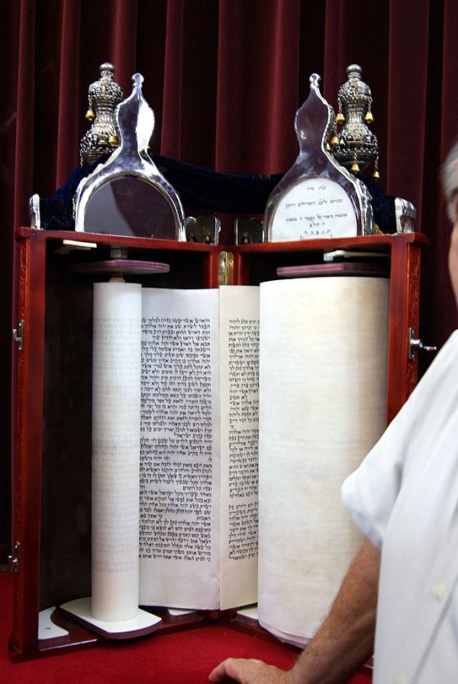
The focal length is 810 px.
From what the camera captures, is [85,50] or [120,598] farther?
[85,50]

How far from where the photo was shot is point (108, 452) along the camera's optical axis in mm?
1573

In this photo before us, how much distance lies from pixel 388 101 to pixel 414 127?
105 mm

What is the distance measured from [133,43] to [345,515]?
128 cm

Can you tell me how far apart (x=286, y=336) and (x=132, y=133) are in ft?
1.61

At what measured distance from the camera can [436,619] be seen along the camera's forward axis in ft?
2.66

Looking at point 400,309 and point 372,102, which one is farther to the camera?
point 372,102

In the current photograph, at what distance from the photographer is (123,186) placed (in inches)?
61.6

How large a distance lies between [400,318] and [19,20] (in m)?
1.31

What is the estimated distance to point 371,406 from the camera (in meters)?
1.49

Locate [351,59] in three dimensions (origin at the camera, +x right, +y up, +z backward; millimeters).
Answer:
(283, 654, -1880)

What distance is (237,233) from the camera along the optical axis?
172 centimetres

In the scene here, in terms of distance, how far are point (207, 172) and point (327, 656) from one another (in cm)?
101

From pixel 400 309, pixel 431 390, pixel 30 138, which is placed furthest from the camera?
pixel 30 138

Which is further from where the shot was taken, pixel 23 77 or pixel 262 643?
pixel 23 77

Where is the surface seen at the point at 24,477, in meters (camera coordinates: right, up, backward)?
(-0.37, -0.25, -1.48)

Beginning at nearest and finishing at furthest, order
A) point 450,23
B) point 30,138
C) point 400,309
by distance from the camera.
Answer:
1. point 400,309
2. point 450,23
3. point 30,138

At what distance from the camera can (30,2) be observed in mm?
2037

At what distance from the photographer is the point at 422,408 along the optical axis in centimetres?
98

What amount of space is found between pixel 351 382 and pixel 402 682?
700 mm

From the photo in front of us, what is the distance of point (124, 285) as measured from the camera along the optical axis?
1.56 meters

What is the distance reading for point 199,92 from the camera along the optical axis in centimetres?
208

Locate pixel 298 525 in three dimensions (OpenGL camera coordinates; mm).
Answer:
(130, -341, -1512)
